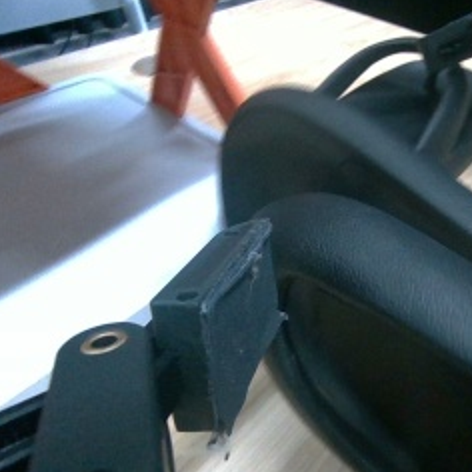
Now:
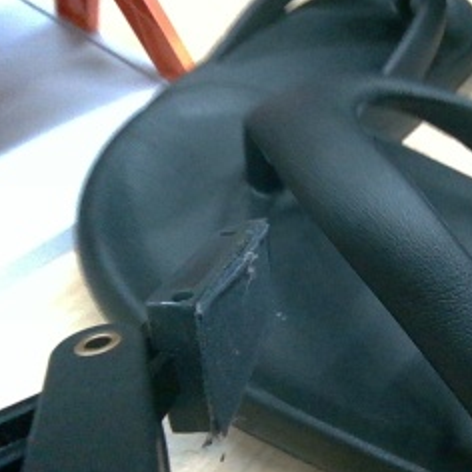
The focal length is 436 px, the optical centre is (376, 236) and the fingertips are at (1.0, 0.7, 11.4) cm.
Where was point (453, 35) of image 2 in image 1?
out of view
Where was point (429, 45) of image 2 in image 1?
[456, 118]
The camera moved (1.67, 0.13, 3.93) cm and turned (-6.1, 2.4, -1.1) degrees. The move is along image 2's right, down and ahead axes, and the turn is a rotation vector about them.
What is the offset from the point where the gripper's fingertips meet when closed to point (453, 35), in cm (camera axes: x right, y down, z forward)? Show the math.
Match in image 1: out of view, so can't triangulate
Depth ~ 29.5 cm
Right of the camera = (x - centre x) * depth / focal length = (453 - 376) * 29.5 / 436 = 5.2 cm
Down from the camera = (y - centre y) * depth / focal length = (35 - 236) * 29.5 / 436 = -13.6 cm
Offset = (right, down, depth) - fingertips = (5.2, -13.6, 29.5) - (1.0, 0.7, 11.4) = (4.2, -14.3, 18.1) cm
Would closing now pinch that exact spot? no
